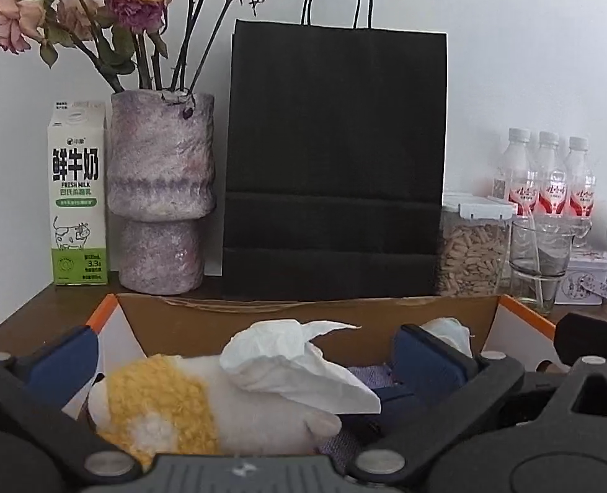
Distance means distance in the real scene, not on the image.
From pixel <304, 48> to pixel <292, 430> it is 42.7 cm.
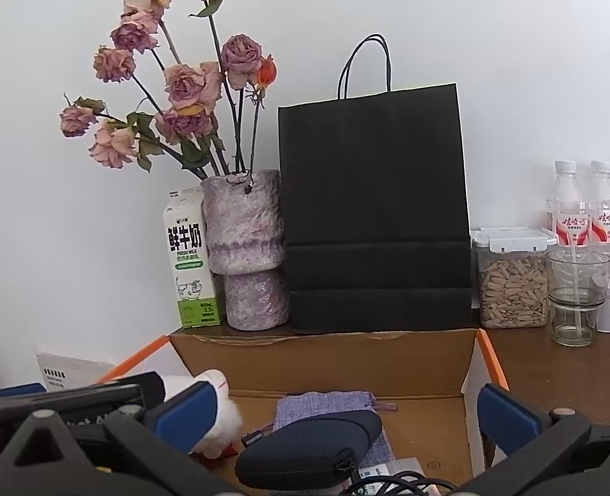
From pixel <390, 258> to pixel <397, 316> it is 8.0 cm.
